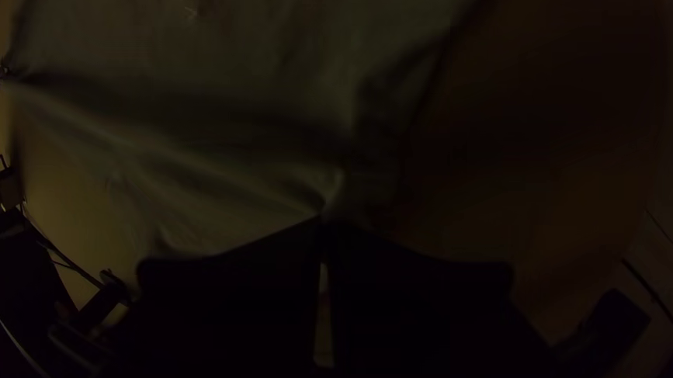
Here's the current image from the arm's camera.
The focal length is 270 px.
<question>Tell me the distance from the camera to the gathered t-shirt seen at (x=209, y=133). [centimeters] Round it. Answer in JSON.</question>
<answer>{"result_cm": 12}</answer>
<question>point (x=352, y=33) vs point (x=510, y=211), which is further away
Answer in JSON.</question>
<answer>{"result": "point (x=510, y=211)"}</answer>
<question>I need to know which of point (x=249, y=40) and point (x=427, y=195) is farther from the camera. Answer in JSON.</question>
<answer>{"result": "point (x=427, y=195)"}</answer>
<question>If I'm looking through this camera, how far away is point (x=439, y=27) (centimeters)? Round it. Answer in JSON.</question>
<answer>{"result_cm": 11}</answer>
